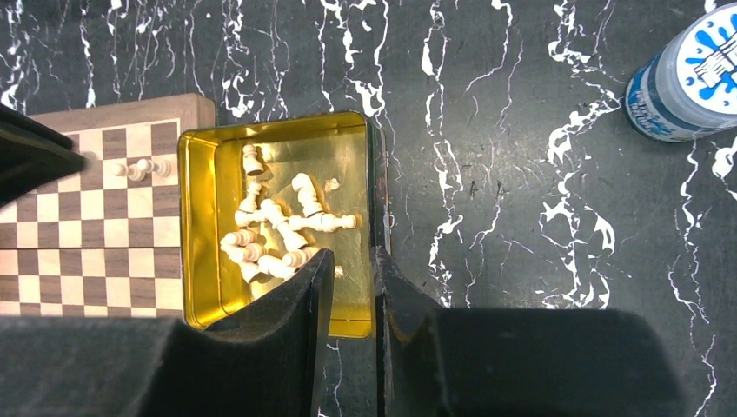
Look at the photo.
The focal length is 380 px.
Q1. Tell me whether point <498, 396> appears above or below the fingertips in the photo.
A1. below

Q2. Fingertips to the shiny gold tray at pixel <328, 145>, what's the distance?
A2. 7.9 inches

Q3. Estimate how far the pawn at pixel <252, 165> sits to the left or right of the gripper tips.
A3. left by 3.7 inches

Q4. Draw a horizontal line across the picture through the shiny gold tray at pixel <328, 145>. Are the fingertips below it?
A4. yep

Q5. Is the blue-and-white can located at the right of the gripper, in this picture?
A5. yep

